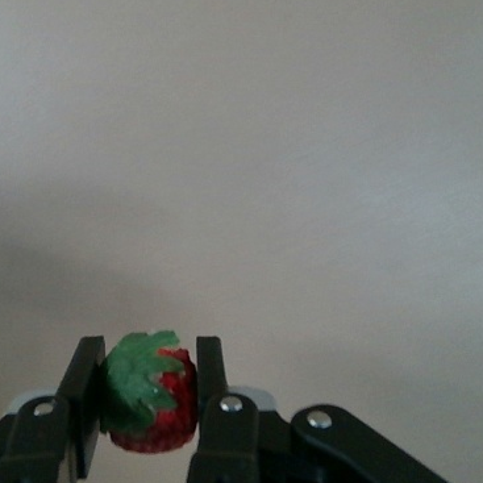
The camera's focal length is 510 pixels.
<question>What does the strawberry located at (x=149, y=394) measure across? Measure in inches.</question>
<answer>approximately 1.0 inches</answer>
